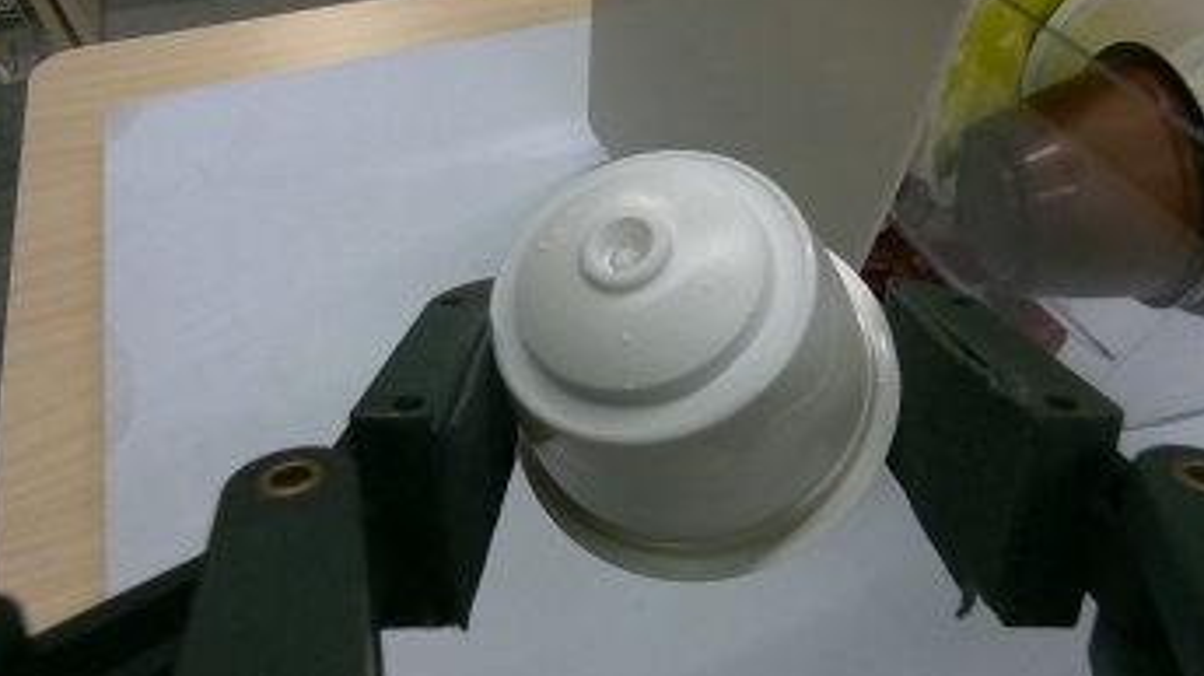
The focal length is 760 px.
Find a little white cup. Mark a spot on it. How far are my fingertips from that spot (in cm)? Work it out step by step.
Where the fingertips would meet: at (702, 331), depth ≈ 11.4 cm
Little white cup: at (694, 352), depth ≈ 7.4 cm
Ahead = object depth − fingertip depth = 7.4 − 11.4 = -4.0 cm
Right of the fingertips ≈ -0.4 cm
Down from the fingertips ≈ -0.1 cm
Straight-line distance = √(ahead² + right² + down²) = √((-4.0)² + (-0.4)² + (-0.1)²) = 4.0 cm
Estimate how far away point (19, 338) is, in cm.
28.5
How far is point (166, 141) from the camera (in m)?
0.33
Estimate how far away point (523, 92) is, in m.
0.37
